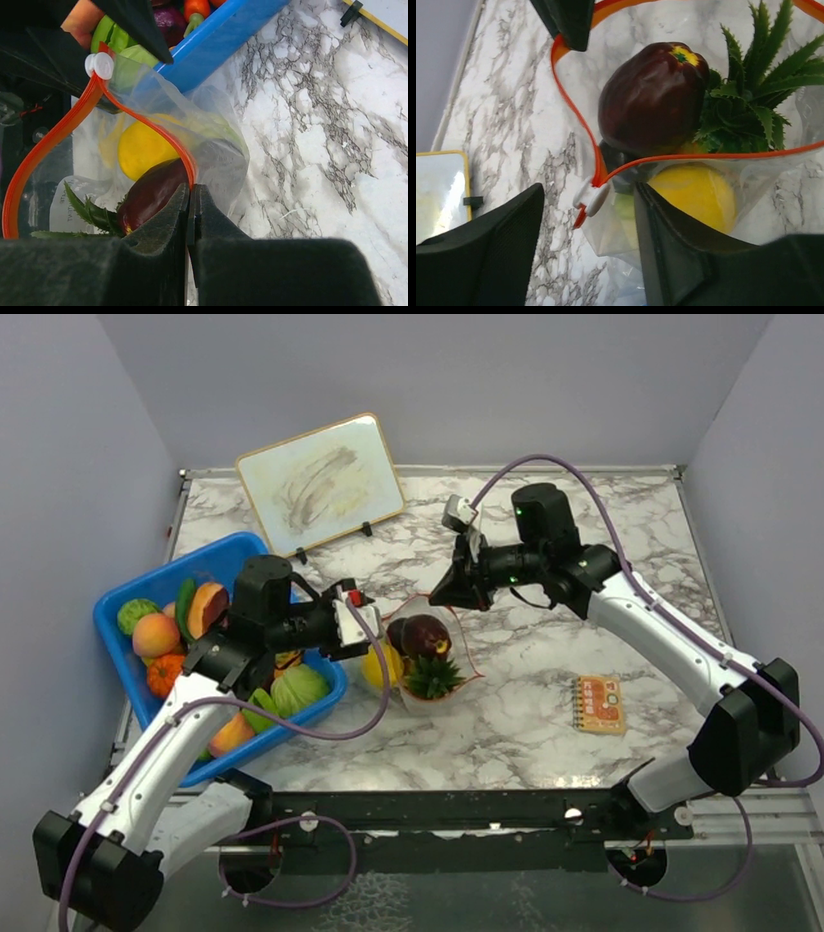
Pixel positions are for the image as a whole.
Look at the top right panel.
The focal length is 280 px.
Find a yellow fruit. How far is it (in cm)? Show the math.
Pixel: (694, 193)
Endpoints: (662, 170), (736, 212)
Size in the image = sqrt((736 - 662)**2 + (212 - 170)**2) = 85 px
Real size ~ 5.9 cm
Depth = focal length * real size / size in the image = 280 * 5.9 / 85 = 19.4 cm
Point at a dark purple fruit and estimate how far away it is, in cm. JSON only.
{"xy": [651, 96], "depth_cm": 17.5}
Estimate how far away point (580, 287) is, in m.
0.37
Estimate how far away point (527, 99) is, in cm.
50.2
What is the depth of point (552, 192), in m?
0.43
